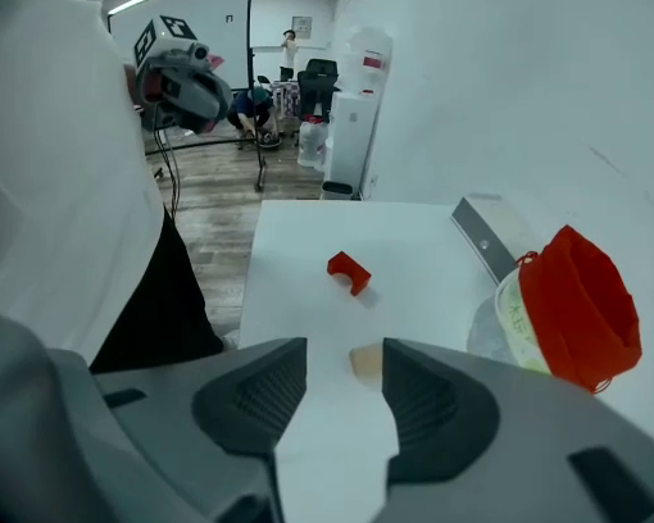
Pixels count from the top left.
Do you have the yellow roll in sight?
no

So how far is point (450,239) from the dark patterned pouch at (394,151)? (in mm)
not in the image

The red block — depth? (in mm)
294

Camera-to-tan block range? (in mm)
205

